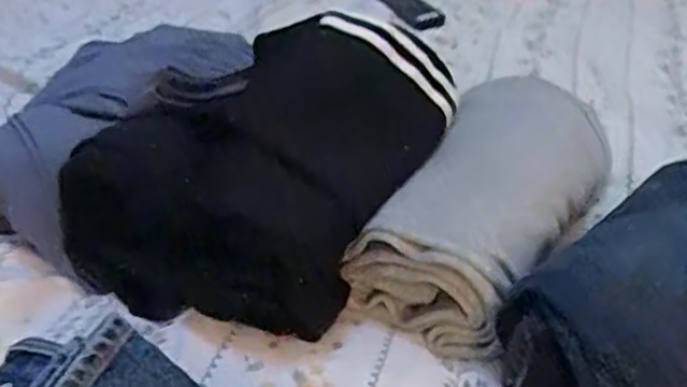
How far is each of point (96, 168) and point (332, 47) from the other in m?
0.189

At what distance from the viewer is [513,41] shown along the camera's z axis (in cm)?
87.5

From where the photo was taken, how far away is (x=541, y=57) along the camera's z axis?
85.3 cm

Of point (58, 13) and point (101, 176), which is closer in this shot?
point (101, 176)

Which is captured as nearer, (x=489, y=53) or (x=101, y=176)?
(x=101, y=176)

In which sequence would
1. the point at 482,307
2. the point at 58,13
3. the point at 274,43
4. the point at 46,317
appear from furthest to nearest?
the point at 58,13 → the point at 274,43 → the point at 46,317 → the point at 482,307

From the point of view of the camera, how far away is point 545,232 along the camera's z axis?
1.636ft

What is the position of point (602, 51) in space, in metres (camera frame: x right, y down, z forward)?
(0.304, -0.167, 0.875)

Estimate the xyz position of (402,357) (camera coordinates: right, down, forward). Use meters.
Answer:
(0.037, 0.104, 0.471)

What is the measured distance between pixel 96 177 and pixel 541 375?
31.5cm

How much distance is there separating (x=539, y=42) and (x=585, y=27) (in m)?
0.102

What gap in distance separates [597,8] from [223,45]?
1.909 feet

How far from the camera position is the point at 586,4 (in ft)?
3.414

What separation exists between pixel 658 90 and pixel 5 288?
0.660 meters

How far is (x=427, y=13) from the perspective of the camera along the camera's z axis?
94.9cm

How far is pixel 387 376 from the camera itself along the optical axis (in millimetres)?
452

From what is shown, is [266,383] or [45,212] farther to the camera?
[45,212]

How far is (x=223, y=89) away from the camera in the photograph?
1.932 feet

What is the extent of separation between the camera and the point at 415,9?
0.966 m

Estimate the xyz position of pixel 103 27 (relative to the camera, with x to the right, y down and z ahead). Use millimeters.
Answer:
(-314, -218, 975)

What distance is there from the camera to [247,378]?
18.14 inches

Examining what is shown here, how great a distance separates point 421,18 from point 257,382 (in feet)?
2.002

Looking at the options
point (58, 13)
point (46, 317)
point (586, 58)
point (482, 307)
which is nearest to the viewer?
point (482, 307)
